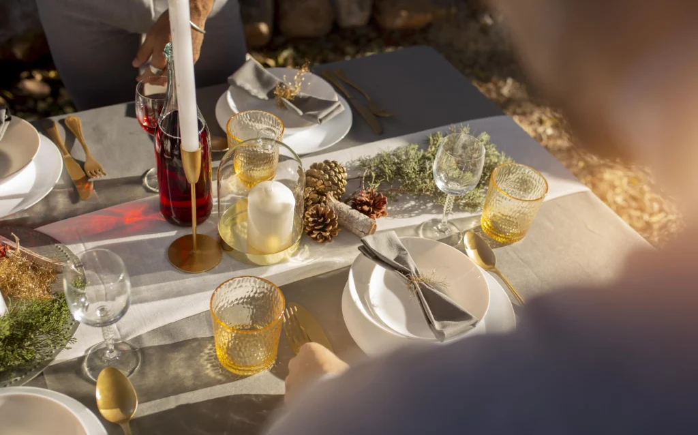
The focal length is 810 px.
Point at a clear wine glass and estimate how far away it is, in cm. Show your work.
Pixel: (100, 307)
Edges: (89, 250), (127, 376)
Size in the image = sqrt((127 - 89)**2 + (376 - 250)**2) = 132 px
Real size ~ 17.9 cm
Distance = focal length * real size / size in the image = 810 * 17.9 / 132 = 109.8 cm
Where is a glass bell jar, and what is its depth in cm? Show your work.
Pixel: (261, 202)
Edges: (260, 263), (261, 138)
Size in the image = sqrt((261 - 260)**2 + (263 - 138)**2) = 125 px
Real size ~ 20.4 cm
Distance = focal length * real size / size in the image = 810 * 20.4 / 125 = 132.2 cm
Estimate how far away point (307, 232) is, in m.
1.31
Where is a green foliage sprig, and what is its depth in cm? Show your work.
Pixel: (419, 170)
Edges: (356, 166), (512, 161)
Size in the image = sqrt((512 - 356)**2 + (166 - 161)**2) = 156 px
Real size ~ 27.8 cm
Distance = focal length * real size / size in the image = 810 * 27.8 / 156 = 144.3 cm
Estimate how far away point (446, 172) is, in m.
1.30
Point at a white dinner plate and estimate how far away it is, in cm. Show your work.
Pixel: (394, 342)
Edges: (349, 331), (512, 311)
Size in the image = sqrt((512 - 349)**2 + (331 - 311)**2) = 164 px
Real size ~ 23.7 cm
Distance = focal length * real size / size in the image = 810 * 23.7 / 164 = 117.1 cm
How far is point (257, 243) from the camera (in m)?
1.27
